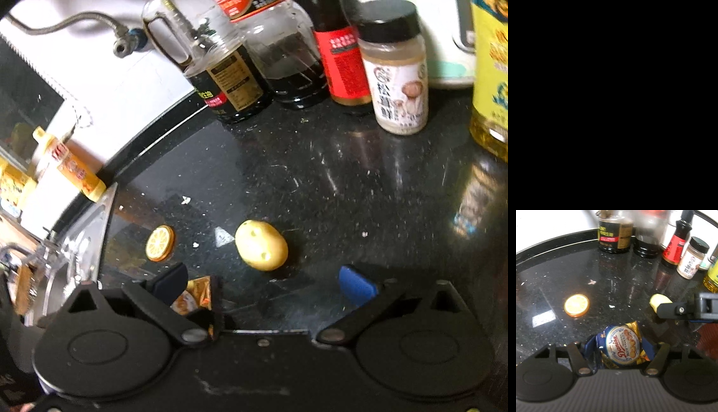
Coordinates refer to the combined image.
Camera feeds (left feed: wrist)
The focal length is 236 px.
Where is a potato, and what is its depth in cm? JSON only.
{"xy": [262, 244], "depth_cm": 16.8}
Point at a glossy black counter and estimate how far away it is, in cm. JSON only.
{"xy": [348, 190], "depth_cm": 19.1}
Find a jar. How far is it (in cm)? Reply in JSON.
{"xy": [396, 79], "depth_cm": 13.9}
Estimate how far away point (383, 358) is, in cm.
4.2
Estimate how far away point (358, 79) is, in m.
0.19
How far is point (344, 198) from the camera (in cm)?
18.9
